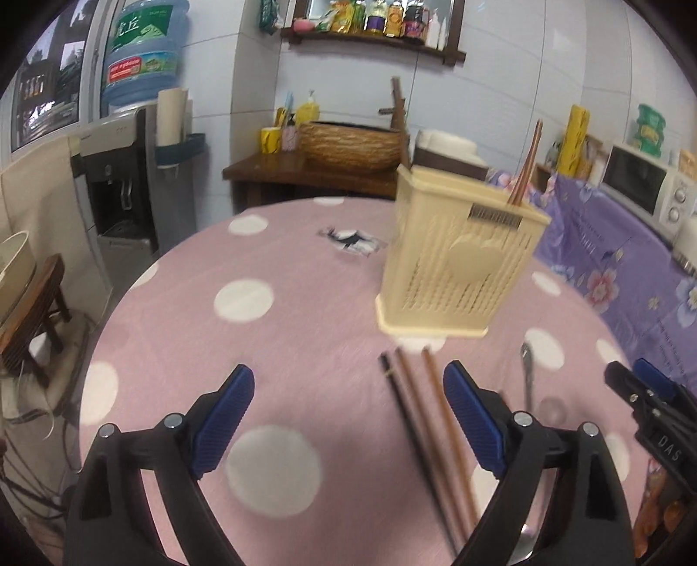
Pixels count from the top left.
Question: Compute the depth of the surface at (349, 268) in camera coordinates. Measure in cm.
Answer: 35.6

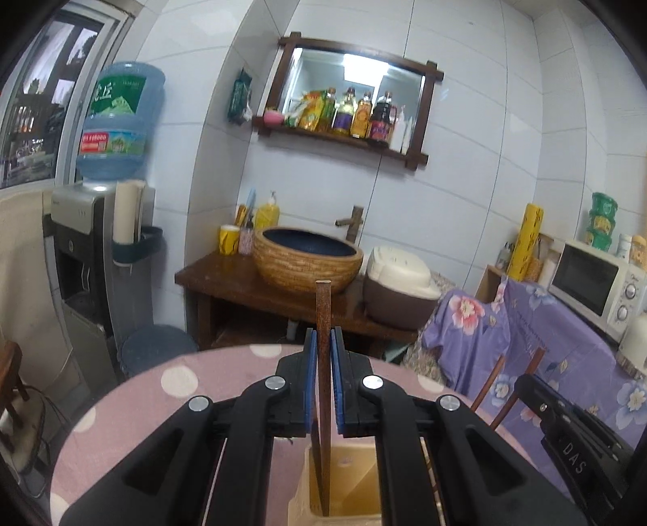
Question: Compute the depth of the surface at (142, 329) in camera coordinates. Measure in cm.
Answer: 72.5

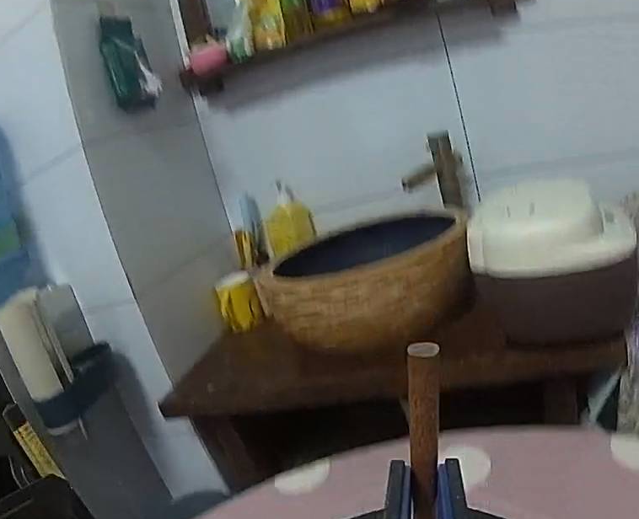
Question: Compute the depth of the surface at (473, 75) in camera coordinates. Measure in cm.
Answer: 99.1

